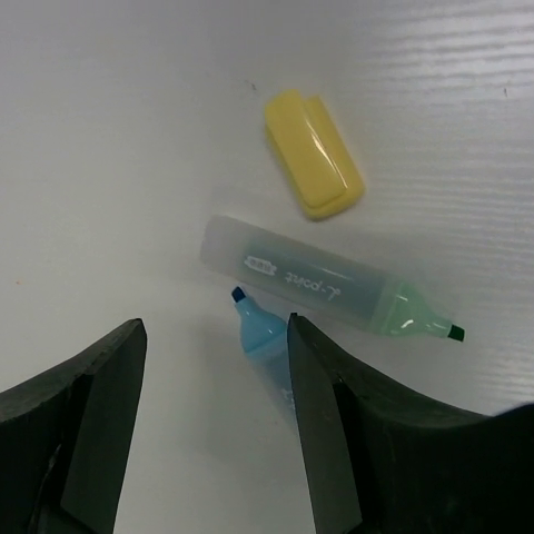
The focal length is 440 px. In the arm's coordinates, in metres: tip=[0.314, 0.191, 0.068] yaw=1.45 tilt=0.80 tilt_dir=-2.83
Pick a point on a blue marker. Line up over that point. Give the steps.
Blue marker: at (263, 334)
Where the gripper would land: (254, 303)
Offset right in the image ≈ 0.004 m
Offset up in the image ≈ -0.012 m
Image right, in the arm's axes = (cos(yaw), sin(yaw)) = (cos(1.45), sin(1.45)) = (0.121, 0.993)
Image up, in the arm's axes = (-sin(yaw), cos(yaw)) = (-0.993, 0.121)
Move = offset right × image right + offset up × image up = 0.004 × (0.121, 0.993) + (-0.012) × (-0.993, 0.121) = (0.012, 0.003) m
Goal = tip + move = (0.314, 0.191) + (0.012, 0.003) = (0.326, 0.194) m
Distance to move = √(0.012² + 0.003²) = 0.012 m
Already lined up (within 0.02 m)? 0.012 < 0.02, so yes
